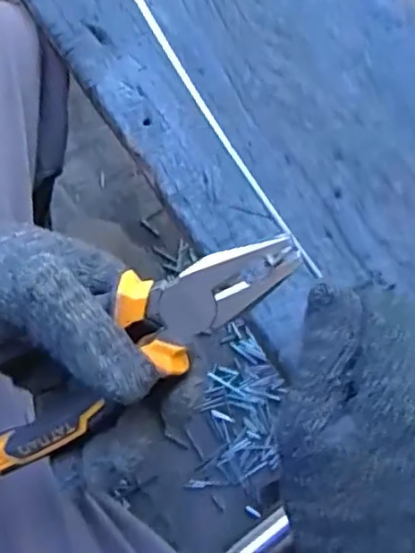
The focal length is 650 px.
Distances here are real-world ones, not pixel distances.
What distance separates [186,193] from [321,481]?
0.260 m

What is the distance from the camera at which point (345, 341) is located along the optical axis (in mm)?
272

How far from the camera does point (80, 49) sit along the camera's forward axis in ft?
1.640

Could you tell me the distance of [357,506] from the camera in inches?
9.86

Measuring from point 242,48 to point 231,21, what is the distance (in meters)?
0.027

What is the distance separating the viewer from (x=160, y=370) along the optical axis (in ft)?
0.951

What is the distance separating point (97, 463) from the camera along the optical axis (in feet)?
1.009

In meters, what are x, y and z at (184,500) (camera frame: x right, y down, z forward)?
(-0.027, 0.268, 0.791)

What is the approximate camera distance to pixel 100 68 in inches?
19.40

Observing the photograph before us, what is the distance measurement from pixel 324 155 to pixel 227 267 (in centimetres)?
22.2

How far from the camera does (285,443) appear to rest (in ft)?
0.884

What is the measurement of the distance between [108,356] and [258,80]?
291 millimetres

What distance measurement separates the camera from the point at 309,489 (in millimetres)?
261

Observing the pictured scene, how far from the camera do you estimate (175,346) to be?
11.57 inches

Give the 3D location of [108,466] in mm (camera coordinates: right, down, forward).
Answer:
(-46, 88, 305)

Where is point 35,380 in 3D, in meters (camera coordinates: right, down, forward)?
(-0.088, 0.053, 0.336)

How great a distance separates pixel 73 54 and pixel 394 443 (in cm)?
38.8
